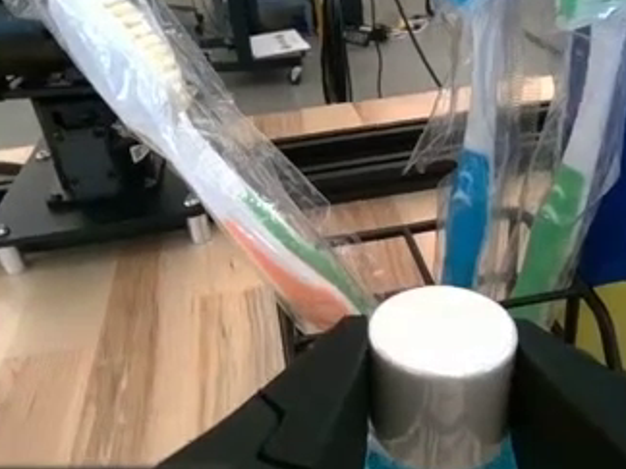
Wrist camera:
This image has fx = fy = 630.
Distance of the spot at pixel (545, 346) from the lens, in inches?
3.5 inches
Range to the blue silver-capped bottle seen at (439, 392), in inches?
3.4 inches
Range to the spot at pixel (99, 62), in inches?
5.2 inches
